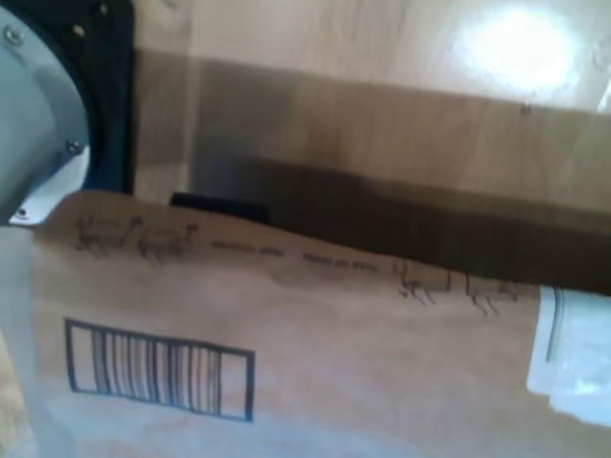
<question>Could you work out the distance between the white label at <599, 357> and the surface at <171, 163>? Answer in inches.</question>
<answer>About 8.3 in</answer>
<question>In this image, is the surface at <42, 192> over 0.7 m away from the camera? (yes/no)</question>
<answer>No</answer>
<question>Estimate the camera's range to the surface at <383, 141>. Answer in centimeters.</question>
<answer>About 34.8 cm</answer>
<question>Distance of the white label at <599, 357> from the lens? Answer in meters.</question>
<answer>About 0.272 m</answer>
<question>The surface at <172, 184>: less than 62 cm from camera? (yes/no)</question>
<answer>Yes</answer>
